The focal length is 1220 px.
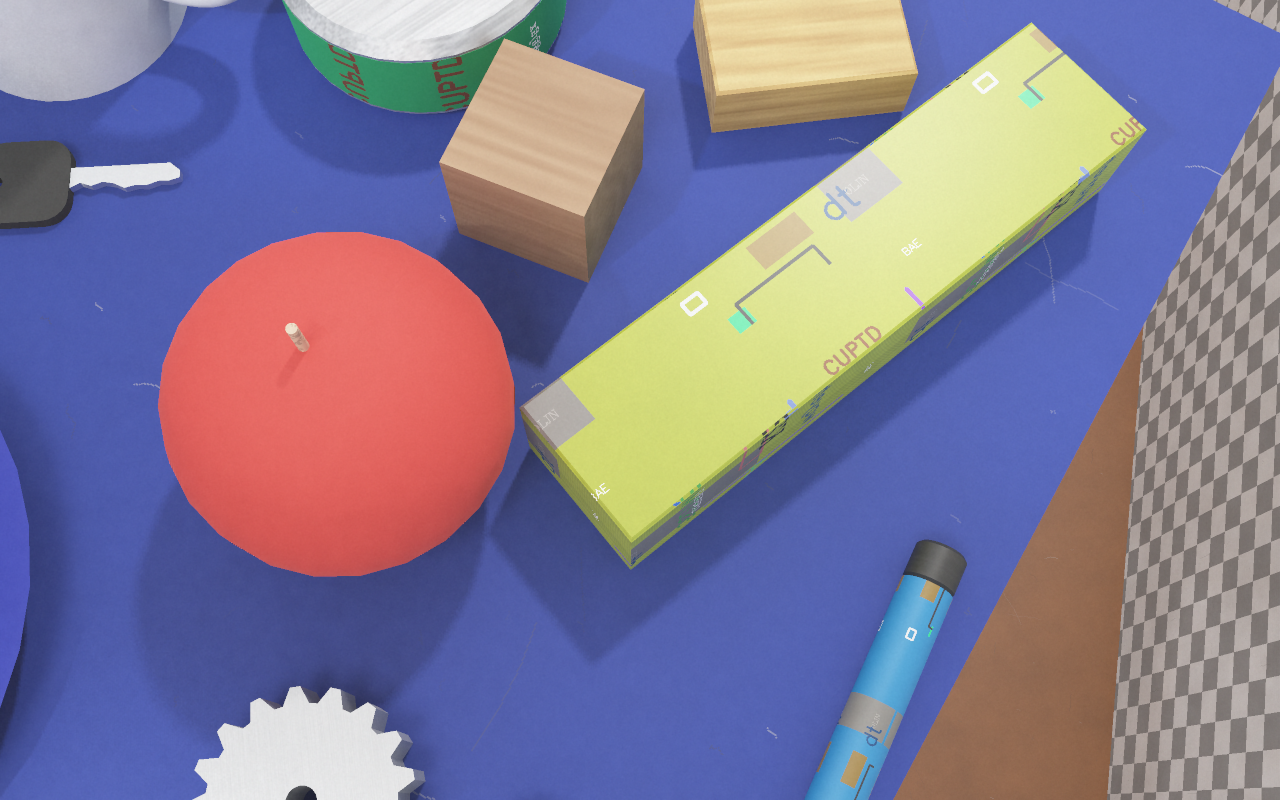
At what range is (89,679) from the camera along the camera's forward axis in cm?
31.3

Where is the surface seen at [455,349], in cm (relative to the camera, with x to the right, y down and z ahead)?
(-4.1, -1.1, 27.3)

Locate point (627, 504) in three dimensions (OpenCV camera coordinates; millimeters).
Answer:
(-3, 25, 293)

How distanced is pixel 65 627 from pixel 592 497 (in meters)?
0.144

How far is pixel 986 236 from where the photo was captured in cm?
31.7

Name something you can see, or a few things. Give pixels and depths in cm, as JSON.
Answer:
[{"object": "box", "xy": [825, 293], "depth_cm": 31.2}]

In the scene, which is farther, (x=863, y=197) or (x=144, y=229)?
(x=144, y=229)

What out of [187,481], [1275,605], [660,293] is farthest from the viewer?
[1275,605]

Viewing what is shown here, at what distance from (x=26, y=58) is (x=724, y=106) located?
200 mm

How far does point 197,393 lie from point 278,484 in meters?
0.027

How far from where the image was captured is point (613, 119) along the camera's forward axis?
12.64 inches

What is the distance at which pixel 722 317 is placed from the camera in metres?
0.309

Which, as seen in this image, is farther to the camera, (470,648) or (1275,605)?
(1275,605)

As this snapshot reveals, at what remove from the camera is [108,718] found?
1.017ft

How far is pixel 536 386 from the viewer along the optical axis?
34.0 cm

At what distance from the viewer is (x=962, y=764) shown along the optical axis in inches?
39.05

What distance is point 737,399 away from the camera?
30.2cm

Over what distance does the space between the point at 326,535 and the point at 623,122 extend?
133mm
